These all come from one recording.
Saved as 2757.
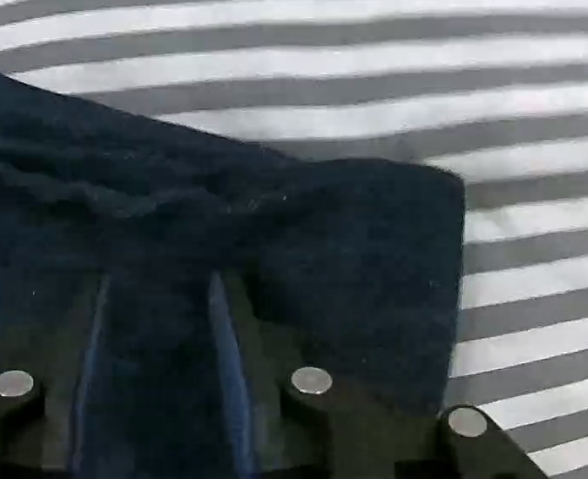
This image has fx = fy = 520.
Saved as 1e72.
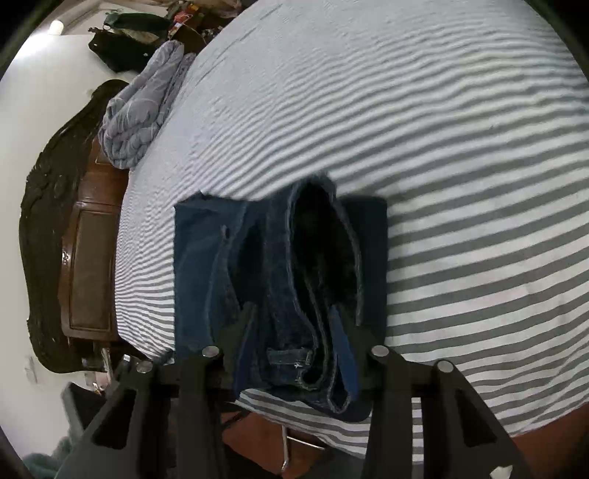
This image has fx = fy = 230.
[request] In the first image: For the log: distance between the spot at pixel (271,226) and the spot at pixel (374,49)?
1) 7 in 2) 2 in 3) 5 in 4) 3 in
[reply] 2)
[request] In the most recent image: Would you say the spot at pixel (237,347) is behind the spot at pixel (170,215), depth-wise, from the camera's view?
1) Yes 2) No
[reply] 2)
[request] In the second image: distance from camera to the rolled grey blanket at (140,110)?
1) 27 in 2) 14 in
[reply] 1)
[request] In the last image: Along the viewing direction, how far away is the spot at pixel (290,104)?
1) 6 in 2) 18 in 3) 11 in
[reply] 3)
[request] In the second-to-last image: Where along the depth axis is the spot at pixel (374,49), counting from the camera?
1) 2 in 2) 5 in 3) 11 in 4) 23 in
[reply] 2)
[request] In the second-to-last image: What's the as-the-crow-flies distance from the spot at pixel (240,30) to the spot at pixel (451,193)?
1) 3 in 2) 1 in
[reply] 1)
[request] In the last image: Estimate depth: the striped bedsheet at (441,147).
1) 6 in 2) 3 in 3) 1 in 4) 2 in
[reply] 1)
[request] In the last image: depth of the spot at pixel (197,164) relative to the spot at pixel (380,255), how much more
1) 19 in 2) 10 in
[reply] 2)
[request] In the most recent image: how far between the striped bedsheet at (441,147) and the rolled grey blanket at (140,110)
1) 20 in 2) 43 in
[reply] 2)
